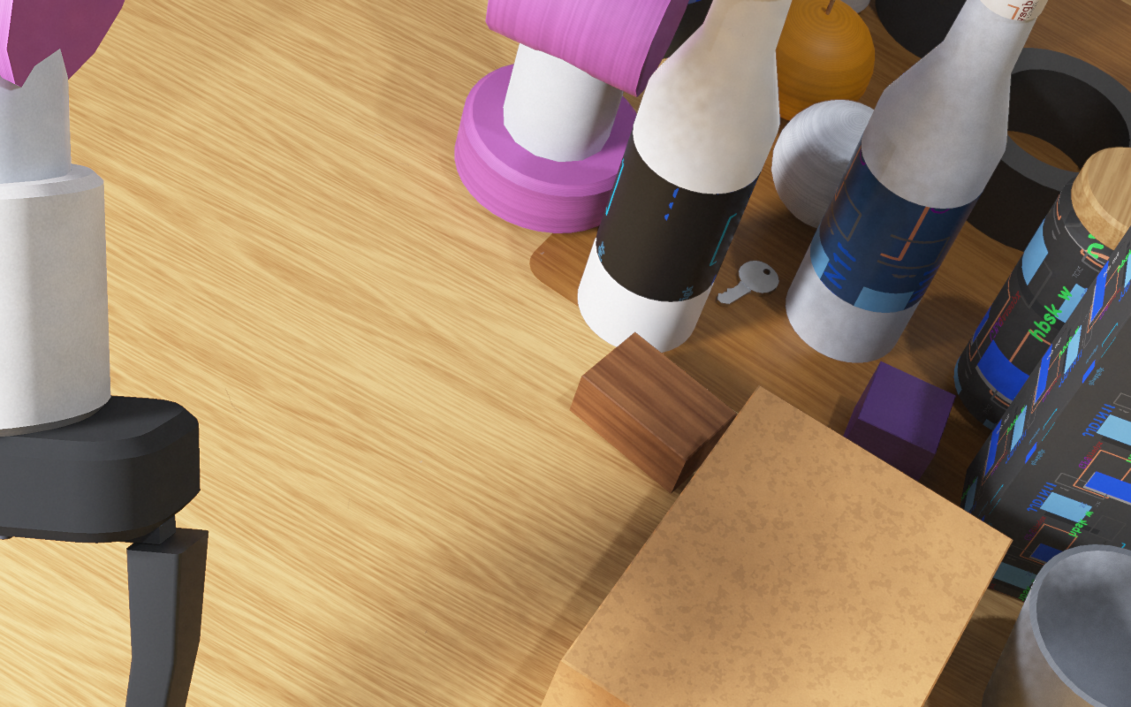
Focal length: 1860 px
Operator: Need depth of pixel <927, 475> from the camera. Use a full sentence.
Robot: The estimated depth of pixel <927, 475> from the camera is 88.3 centimetres.
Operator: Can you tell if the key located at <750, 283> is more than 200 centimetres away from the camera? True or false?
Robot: false
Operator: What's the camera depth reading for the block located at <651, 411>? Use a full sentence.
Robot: The depth of the block located at <651, 411> is 83.7 centimetres.
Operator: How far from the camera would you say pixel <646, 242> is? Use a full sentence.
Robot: The distance from the camera to pixel <646, 242> is 83.5 centimetres.
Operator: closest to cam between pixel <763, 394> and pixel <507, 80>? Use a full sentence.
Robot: Between pixel <507, 80> and pixel <763, 394>, the nearer to the camera turns out to be pixel <763, 394>.
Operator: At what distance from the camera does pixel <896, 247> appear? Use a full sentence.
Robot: The distance between the lens and pixel <896, 247> is 85.0 centimetres.
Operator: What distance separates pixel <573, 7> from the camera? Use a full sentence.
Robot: The camera is separated from pixel <573, 7> by 82.9 centimetres.
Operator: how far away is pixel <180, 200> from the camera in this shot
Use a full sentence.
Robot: Pixel <180, 200> sits 89.1 centimetres from the camera.
